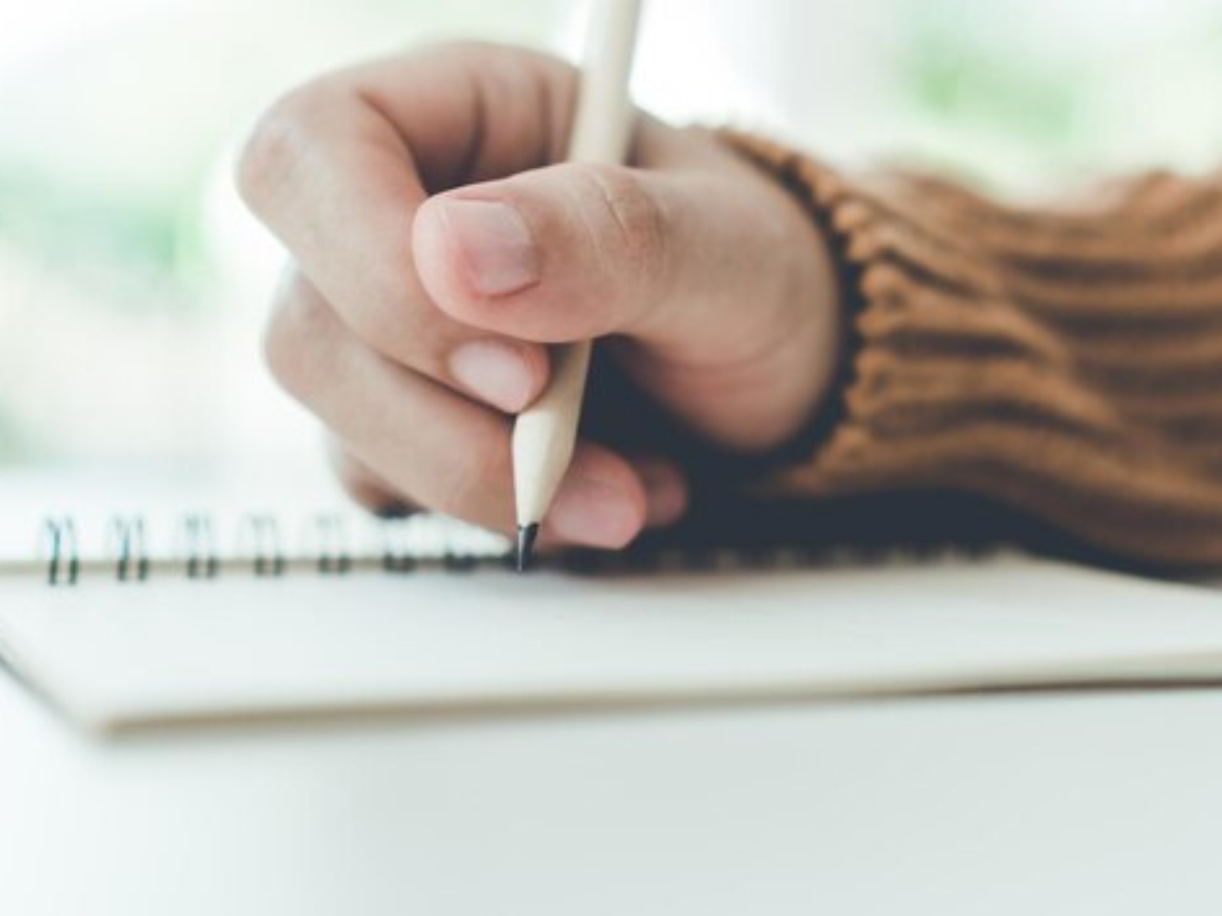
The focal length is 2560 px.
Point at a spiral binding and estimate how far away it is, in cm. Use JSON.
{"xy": [390, 551], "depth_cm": 40.5}
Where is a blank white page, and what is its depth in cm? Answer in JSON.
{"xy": [649, 634], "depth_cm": 34.6}
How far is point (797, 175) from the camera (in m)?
0.448
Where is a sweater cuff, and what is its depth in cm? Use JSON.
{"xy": [878, 323], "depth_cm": 43.2}
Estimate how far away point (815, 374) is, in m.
0.436
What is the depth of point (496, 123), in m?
0.431
